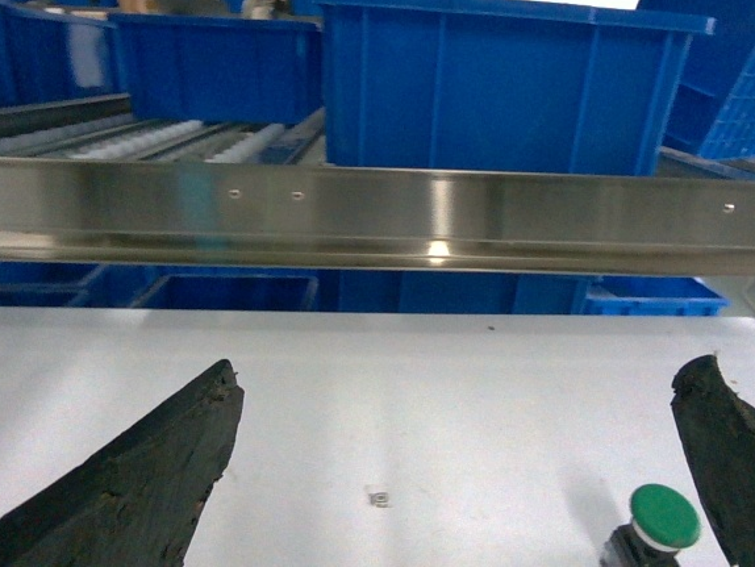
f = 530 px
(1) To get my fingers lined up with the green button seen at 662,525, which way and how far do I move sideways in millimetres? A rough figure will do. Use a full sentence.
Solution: Centering the tool tip on the green button seen at 662,525 calls for a sideways translation of 130 millimeters right.
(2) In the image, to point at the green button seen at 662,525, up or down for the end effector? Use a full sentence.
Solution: To point straight at the green button seen at 662,525, the robot's hand shifts in its camera picture down.
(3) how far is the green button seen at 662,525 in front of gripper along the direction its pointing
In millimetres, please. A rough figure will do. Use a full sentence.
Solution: The forward distance from the fingertips along the approach axis to the green button seen at 662,525 is 107 millimeters.
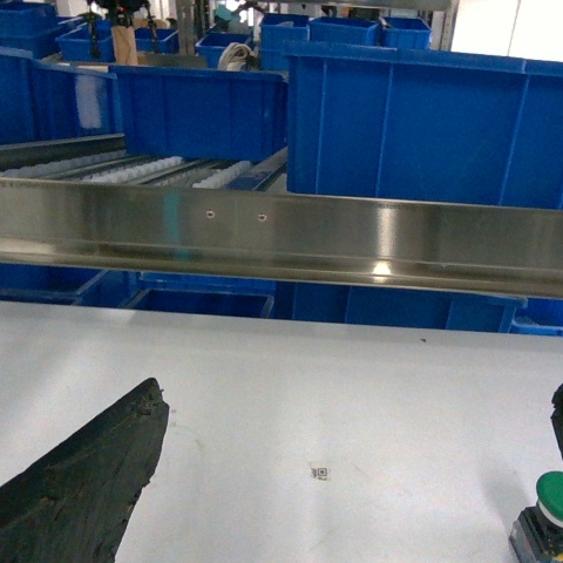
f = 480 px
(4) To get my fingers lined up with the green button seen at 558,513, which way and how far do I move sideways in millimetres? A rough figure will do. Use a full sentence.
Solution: Centering the tool tip on the green button seen at 558,513 calls for a sideways translation of 143 millimeters right.
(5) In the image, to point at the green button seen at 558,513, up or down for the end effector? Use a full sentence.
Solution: To point straight at the green button seen at 558,513, the robot's hand shifts in its camera picture down.
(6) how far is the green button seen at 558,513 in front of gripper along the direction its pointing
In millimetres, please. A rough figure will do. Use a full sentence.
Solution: The forward distance from the fingertips along the approach axis to the green button seen at 558,513 is 117 millimeters.
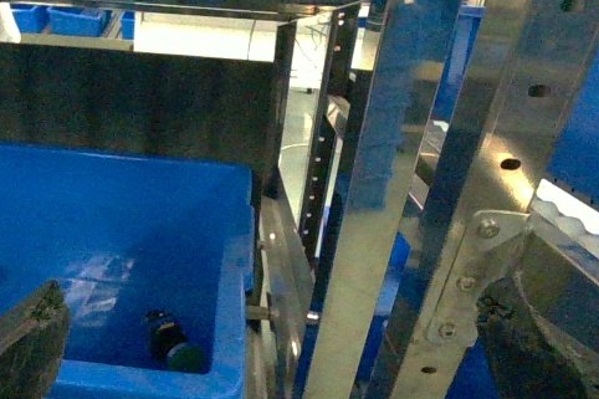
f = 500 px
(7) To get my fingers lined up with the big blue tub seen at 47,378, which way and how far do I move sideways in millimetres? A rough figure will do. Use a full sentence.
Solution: Centering the tool tip on the big blue tub seen at 47,378 calls for a sideways translation of 42 millimeters left.
